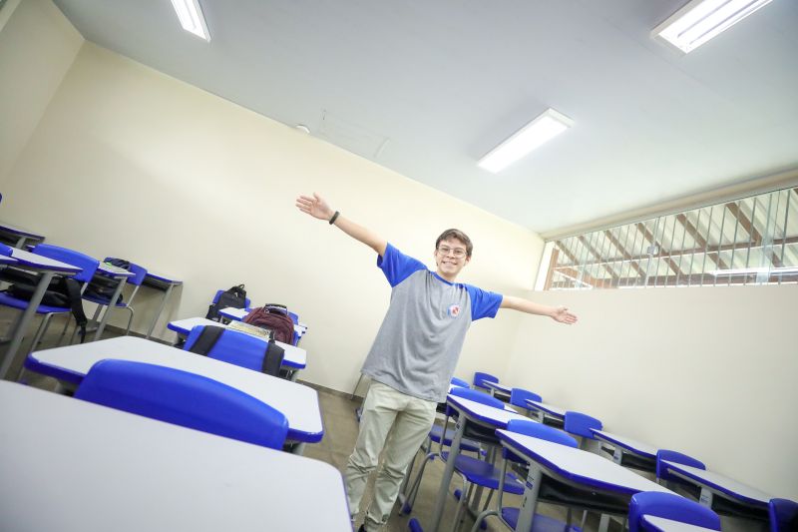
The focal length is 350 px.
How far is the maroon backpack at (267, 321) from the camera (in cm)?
253.9
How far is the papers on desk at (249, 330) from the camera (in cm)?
211.7
